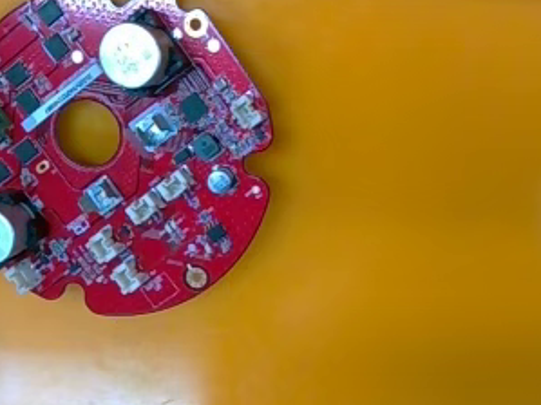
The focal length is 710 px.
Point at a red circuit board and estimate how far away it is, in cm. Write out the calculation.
Pixel: (189, 244)
Edge pixels: (14, 9), (204, 289)
Size in the image = sqrt((204 - 14)**2 + (289 - 9)**2) = 338 px
True size ~ 9.2 cm
Distance = focal length * true size / size in the image = 710 * 9.2 / 338 = 19.3 cm
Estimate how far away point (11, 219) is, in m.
0.191
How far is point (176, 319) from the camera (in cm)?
22.9
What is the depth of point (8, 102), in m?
0.195
